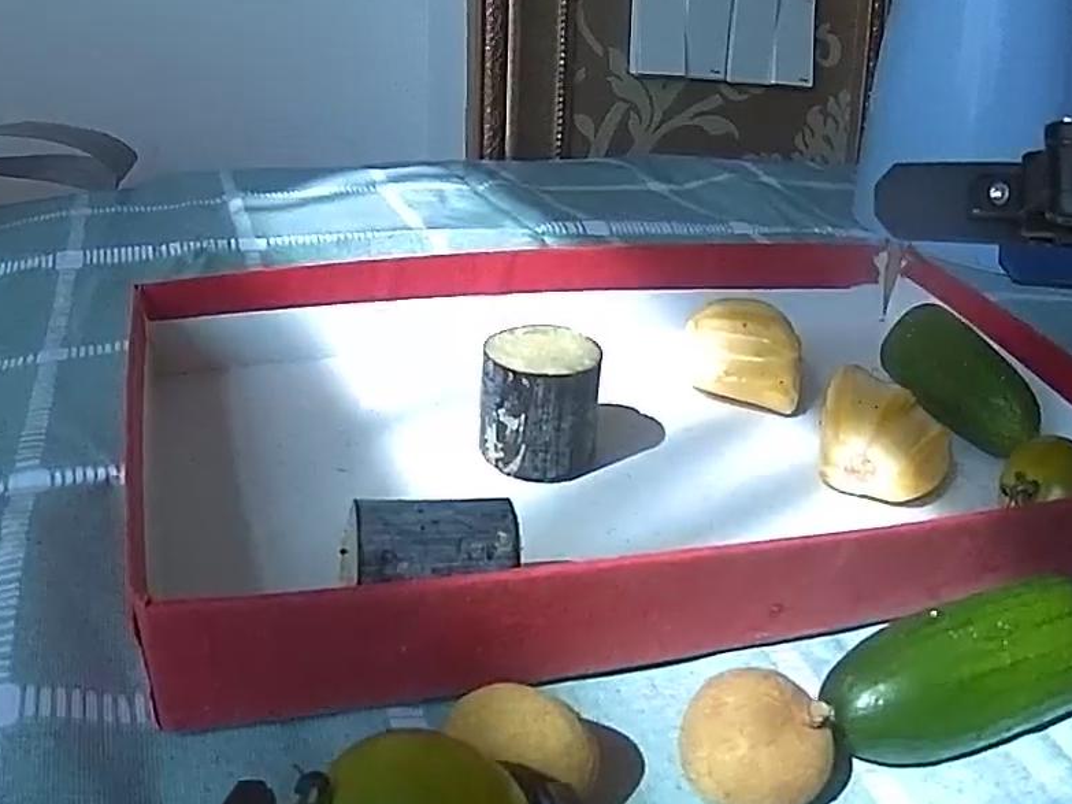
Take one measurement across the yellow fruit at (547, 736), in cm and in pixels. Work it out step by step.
True size ≈ 2.6 cm
Opposite edges: (458, 703), (599, 756)
Size in the image = sqrt((599 - 458)^2 + (756 - 703)^2) = 151 px
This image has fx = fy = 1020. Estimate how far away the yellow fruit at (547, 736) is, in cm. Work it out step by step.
Distance from the camera = focal length * true size / size in the image = 1020 * 2.6 / 151 = 17.6 cm
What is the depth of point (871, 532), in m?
0.212
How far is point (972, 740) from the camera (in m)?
0.190
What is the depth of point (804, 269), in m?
0.385
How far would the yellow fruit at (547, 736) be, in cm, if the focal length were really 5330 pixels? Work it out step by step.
Distance from the camera = focal length * true size / size in the image = 5330 * 2.6 / 151 = 91.8 cm
